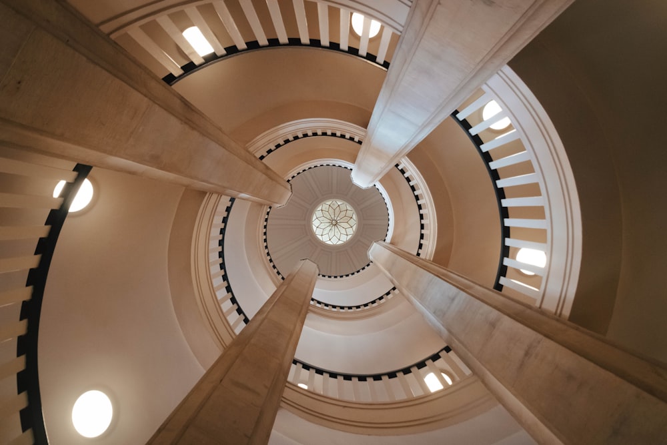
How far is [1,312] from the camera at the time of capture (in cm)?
294

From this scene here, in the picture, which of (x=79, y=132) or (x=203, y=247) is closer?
(x=79, y=132)

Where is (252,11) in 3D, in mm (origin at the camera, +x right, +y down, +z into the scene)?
(-869, -2268, 3107)

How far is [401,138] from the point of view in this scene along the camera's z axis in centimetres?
385

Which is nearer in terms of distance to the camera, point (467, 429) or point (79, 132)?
point (79, 132)

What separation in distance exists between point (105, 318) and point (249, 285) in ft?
14.8

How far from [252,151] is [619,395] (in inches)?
211

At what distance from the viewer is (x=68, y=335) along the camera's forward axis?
3600 mm

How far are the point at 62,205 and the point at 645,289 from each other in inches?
230

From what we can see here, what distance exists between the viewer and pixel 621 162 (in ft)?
8.89

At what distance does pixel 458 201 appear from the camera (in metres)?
6.14

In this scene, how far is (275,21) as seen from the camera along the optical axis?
11.0 feet

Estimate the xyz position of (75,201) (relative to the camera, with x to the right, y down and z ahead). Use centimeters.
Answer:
(-298, -24, 335)

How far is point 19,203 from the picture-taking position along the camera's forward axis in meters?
2.41

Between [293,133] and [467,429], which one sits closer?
[467,429]

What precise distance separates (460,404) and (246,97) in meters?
6.10

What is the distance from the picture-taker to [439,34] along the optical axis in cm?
212

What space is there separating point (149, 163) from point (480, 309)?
9.58ft

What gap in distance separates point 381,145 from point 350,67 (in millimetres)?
1410

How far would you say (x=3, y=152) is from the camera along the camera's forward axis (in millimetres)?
2498

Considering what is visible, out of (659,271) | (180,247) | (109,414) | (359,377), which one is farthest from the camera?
(359,377)

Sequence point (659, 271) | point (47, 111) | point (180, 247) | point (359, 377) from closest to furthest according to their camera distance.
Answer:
1. point (47, 111)
2. point (659, 271)
3. point (180, 247)
4. point (359, 377)

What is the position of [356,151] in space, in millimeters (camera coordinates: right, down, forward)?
(644, -1979, 8109)
